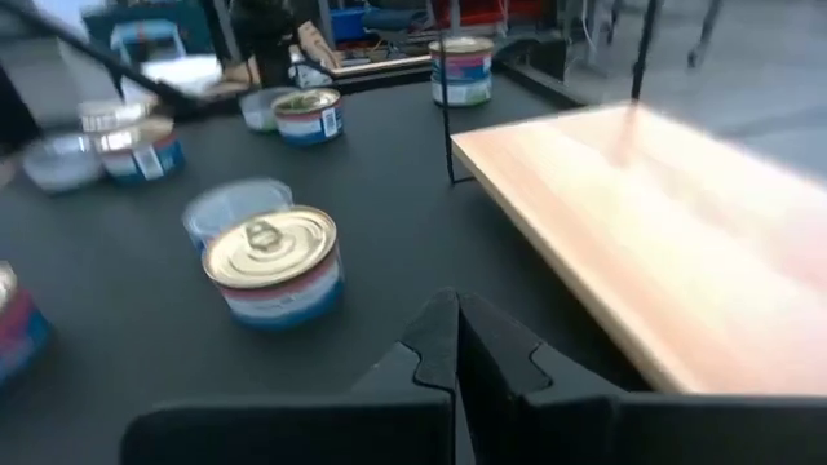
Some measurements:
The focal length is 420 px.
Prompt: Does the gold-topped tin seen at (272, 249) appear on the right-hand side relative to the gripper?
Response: no

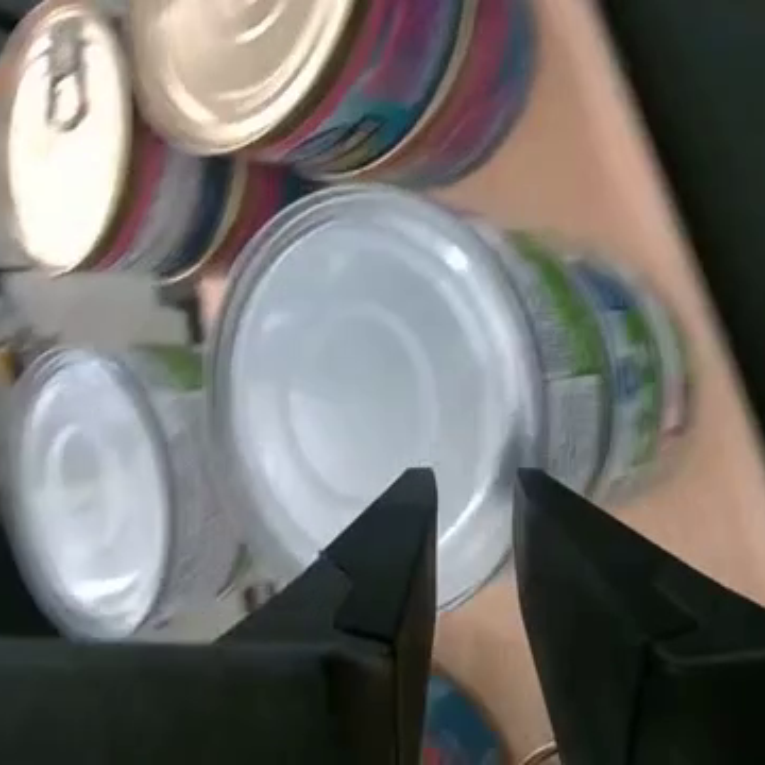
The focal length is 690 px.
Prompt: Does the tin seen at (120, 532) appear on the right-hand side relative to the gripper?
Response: no

